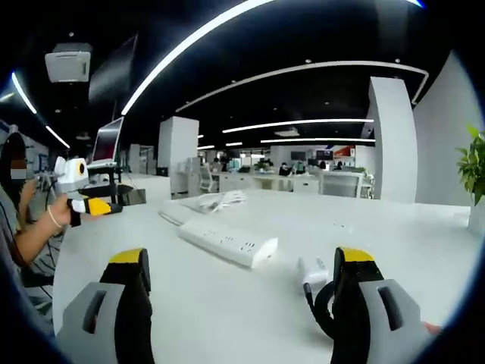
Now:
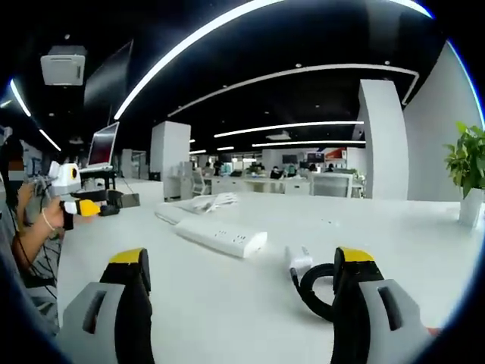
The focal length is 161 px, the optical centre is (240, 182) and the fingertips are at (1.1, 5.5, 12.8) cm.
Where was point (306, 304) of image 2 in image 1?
[319, 325]
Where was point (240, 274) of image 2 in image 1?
[247, 284]
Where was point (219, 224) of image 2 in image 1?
[225, 229]
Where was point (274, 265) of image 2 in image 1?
[285, 277]
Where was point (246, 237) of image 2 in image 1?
[255, 245]
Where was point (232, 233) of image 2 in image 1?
[239, 240]
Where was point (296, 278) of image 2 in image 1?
[310, 296]
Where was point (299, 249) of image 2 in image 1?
[314, 262]
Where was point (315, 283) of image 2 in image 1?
[330, 301]
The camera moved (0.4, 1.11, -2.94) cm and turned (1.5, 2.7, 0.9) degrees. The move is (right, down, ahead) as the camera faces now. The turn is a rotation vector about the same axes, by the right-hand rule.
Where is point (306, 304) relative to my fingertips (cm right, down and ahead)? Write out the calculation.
Match in image 1: (319, 325)
Lens distortion: too large to triangulate
Depth ~ 14.7 cm
Right of the camera ~ 8.2 cm
Down from the camera ~ 15.3 cm
From the fingertips = (right, down, depth) - fingertips = (8.2, 15.3, 14.7) - (1.1, 5.5, 12.8) = (7.1, 9.8, 1.9) cm
Between the fingers? no
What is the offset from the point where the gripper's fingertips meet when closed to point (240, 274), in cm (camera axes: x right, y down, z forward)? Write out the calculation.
Match in image 1: (247, 284)
Lens distortion: too large to triangulate
Depth ~ 22.7 cm
Right of the camera ~ 0.0 cm
Down from the camera ~ 14.8 cm
From the fingertips = (right, down, depth) - fingertips = (0.0, 14.8, 22.7) - (1.1, 5.5, 12.8) = (-1.1, 9.3, 9.9) cm
Between the fingers? no
